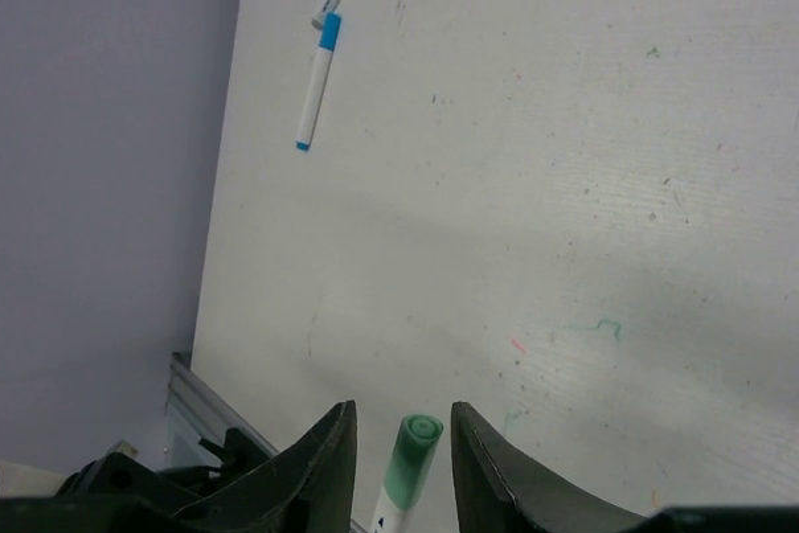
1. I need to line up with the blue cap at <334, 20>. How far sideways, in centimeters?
6.5 left
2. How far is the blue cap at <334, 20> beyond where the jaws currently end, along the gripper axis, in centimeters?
42.5
